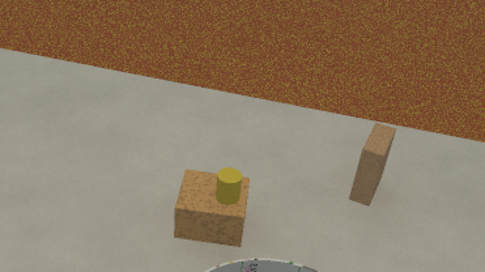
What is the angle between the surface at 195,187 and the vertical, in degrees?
~90 degrees

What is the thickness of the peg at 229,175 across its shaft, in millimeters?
~22 millimetres

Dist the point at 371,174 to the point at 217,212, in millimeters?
~161 millimetres

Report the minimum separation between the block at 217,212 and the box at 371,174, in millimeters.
~106 millimetres

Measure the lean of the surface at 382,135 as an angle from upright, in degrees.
~90 degrees

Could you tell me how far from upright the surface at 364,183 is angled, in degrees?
~0 degrees

